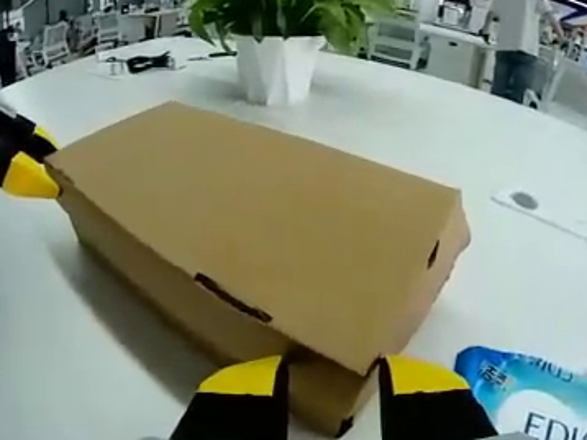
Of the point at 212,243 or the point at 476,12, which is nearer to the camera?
the point at 212,243

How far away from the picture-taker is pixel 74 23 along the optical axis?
4.433 m

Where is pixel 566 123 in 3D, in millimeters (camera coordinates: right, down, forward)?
(714, -252, 676)

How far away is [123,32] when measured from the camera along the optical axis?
4694 mm

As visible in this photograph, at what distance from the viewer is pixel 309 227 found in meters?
0.169

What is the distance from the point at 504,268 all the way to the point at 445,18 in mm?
5762

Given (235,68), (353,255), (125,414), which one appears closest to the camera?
(353,255)

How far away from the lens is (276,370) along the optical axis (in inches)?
4.15

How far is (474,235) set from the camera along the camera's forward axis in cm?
31.8

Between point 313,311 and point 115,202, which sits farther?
point 115,202

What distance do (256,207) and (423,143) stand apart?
0.392 m

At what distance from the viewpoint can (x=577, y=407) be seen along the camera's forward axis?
0.126 metres

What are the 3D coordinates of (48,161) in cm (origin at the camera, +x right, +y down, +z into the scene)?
(-20.7, -4.5, 23.3)

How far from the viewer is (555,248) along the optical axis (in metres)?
0.297

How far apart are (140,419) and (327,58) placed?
1.046 metres

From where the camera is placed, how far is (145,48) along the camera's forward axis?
48.69 inches

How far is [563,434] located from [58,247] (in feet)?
1.417

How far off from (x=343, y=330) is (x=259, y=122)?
463 millimetres

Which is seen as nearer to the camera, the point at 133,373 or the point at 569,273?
the point at 133,373

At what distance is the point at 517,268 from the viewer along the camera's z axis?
10.95 inches

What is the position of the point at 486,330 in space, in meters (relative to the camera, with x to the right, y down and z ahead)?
(0.145, 0.087, 0.226)

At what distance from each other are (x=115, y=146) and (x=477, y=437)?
28.4 centimetres

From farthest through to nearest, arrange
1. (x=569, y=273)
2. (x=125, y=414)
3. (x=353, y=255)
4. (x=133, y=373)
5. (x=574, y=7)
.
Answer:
1. (x=574, y=7)
2. (x=569, y=273)
3. (x=133, y=373)
4. (x=125, y=414)
5. (x=353, y=255)
